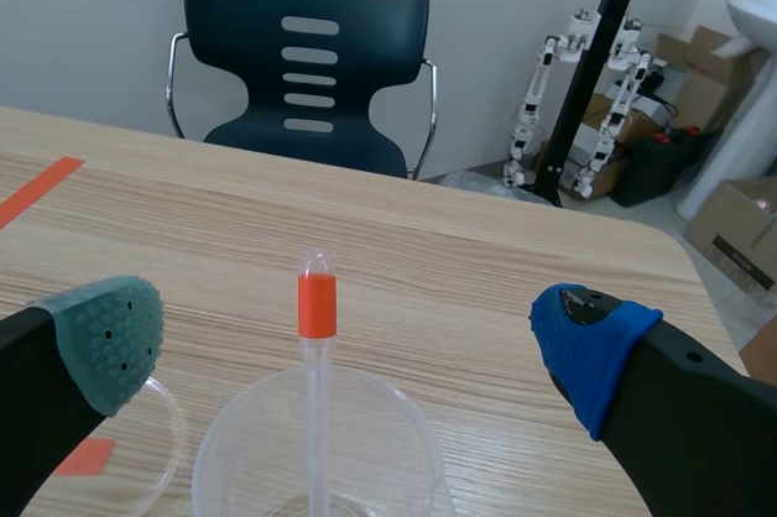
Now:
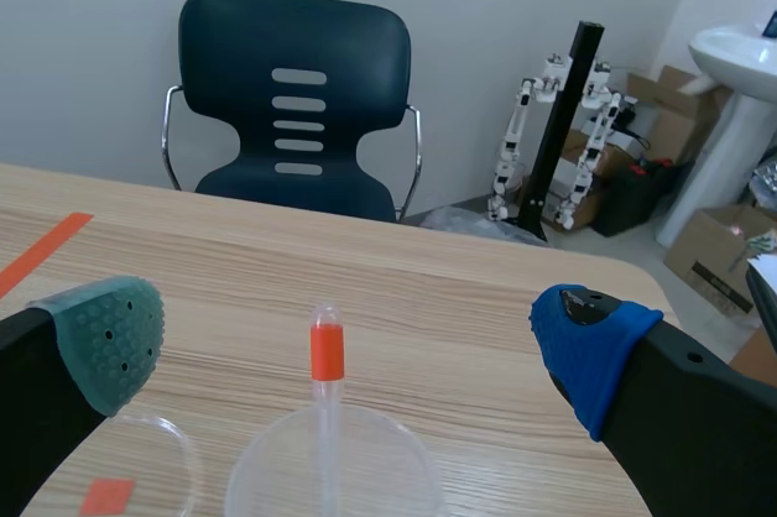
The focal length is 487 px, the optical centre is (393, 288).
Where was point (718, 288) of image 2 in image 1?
[738, 264]
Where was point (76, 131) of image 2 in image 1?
[79, 80]
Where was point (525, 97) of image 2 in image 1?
[548, 56]
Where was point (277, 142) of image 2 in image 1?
[287, 97]
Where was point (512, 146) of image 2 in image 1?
[532, 109]
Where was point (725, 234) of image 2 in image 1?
[751, 207]
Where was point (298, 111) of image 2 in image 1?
[309, 64]
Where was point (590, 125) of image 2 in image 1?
[615, 89]
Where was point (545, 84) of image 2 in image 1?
[569, 42]
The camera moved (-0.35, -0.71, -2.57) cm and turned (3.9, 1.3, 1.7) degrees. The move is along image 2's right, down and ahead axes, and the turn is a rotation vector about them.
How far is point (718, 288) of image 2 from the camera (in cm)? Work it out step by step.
Match in image 1: (738, 264)
Lens distortion: small
With the camera's turn undone = (738, 264) rotated by (-3.9, -1.3, -1.7) degrees = (721, 287)
Disparity in x = 721 - 718 = 3 px, too small to triangulate
Depth ≈ 171.3 cm
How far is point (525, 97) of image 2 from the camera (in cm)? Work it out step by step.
Match in image 1: (548, 56)
Lens distortion: small
With the camera's turn undone = (548, 56) rotated by (-3.9, -1.3, -1.7) degrees = (525, 93)
Disparity in y = 93 - 97 = -4 px, too small to triangulate
Depth ≈ 151.5 cm
